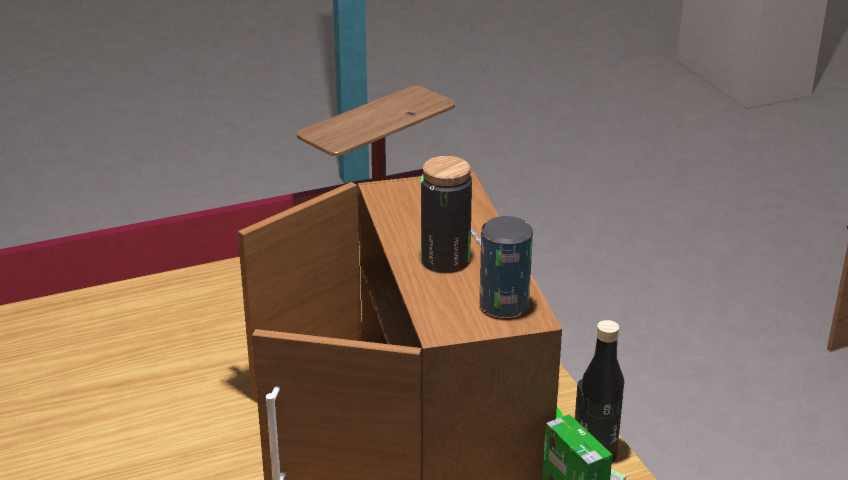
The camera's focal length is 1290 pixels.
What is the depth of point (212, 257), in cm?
238.9
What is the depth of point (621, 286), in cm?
366.6
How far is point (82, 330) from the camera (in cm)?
220.6
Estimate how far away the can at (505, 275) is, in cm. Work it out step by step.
Real size ~ 13.4 cm
Opposite edges: (504, 318), (507, 216)
Size in the image = sqrt((507 - 504)**2 + (318 - 216)**2) = 102 px
Distance = focal length * real size / size in the image = 1290 * 13.4 / 102 = 169.5 cm
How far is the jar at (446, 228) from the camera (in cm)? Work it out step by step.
Real size ~ 15.9 cm
Opposite edges: (446, 156), (446, 271)
Size in the image = 271 - 156 = 115 px
Distance = focal length * real size / size in the image = 1290 * 15.9 / 115 = 178.4 cm
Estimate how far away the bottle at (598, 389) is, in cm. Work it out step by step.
Real size ~ 5.7 cm
Opposite edges: (582, 388), (622, 392)
Size in the image = sqrt((622 - 582)**2 + (392 - 388)**2) = 40 px
Distance = focal length * real size / size in the image = 1290 * 5.7 / 40 = 183.8 cm
